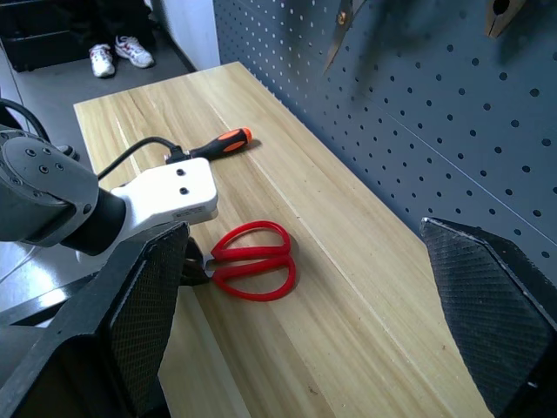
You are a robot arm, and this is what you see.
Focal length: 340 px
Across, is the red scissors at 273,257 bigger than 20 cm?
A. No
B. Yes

A. No

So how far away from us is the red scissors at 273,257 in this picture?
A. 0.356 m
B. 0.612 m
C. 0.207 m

A. 0.356 m

